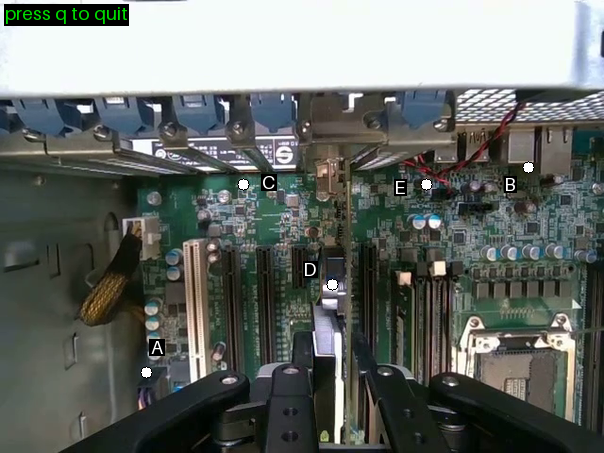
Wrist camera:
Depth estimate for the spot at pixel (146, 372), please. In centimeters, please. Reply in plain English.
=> The camera is separated from the spot at pixel (146, 372) by 23.3 cm.
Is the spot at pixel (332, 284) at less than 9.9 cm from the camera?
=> no
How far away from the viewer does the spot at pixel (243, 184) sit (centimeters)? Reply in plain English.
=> The camera is separated from the spot at pixel (243, 184) by 22.0 cm.
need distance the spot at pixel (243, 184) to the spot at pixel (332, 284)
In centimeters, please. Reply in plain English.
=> distance from the spot at pixel (243, 184) to the spot at pixel (332, 284) is roughly 9.8 cm
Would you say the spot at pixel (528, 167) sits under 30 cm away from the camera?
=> yes
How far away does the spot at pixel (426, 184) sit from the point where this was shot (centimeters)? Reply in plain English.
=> The range from the camera to the spot at pixel (426, 184) is 21.0 cm.
